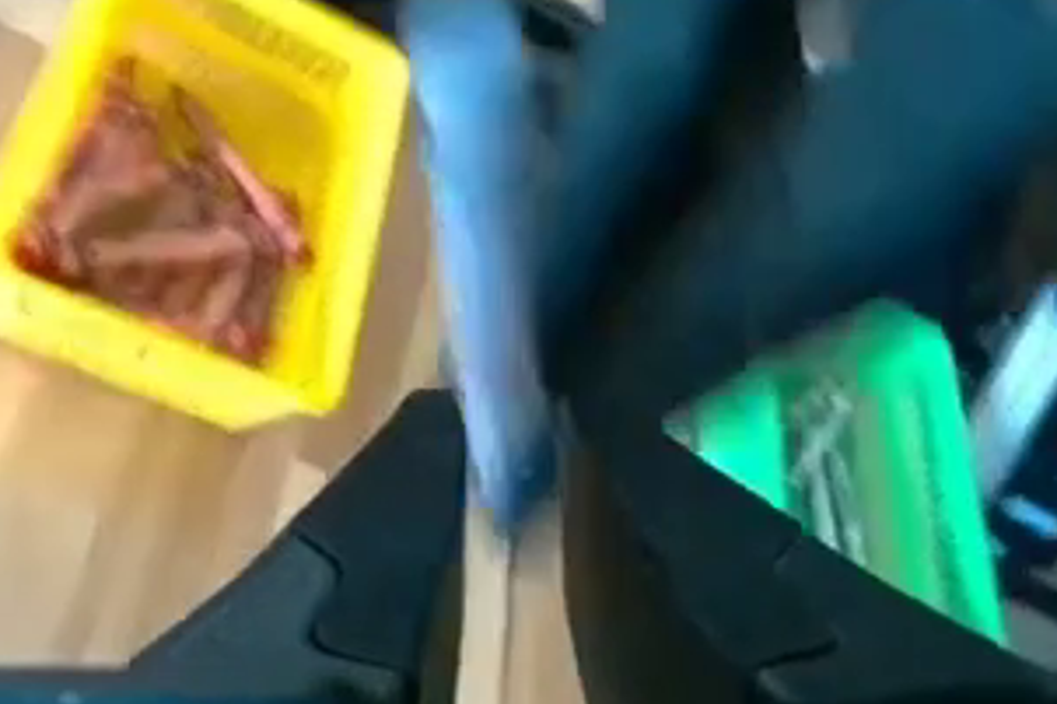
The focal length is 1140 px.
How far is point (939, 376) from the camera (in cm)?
50.3
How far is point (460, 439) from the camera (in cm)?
9.2
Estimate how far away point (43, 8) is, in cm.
41.9
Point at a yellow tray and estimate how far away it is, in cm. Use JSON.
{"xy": [288, 68], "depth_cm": 42.3}
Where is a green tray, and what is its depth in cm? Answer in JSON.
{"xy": [834, 432], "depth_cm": 50.9}
